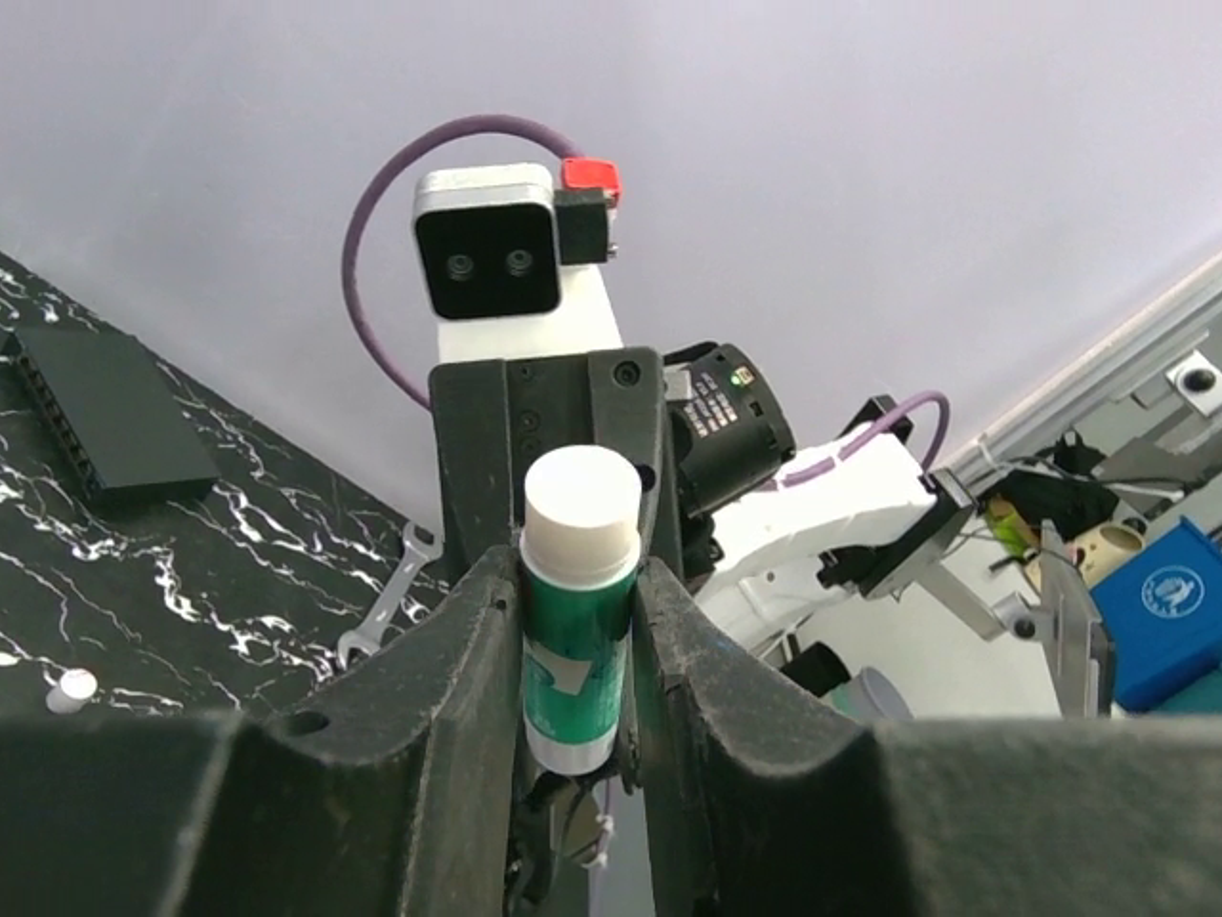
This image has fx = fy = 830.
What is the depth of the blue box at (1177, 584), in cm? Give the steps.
Actual size ≈ 38.2 cm
Opposite edges: (1159, 537), (1212, 670)
Size in pixels = √((1212 - 1159)² + (670 - 537)²) = 143 px
Depth = focal length × actual size / size in pixels = 830 × 38.2 / 143 = 221.7 cm
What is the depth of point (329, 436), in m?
0.832
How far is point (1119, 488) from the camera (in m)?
0.724
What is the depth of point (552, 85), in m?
0.675
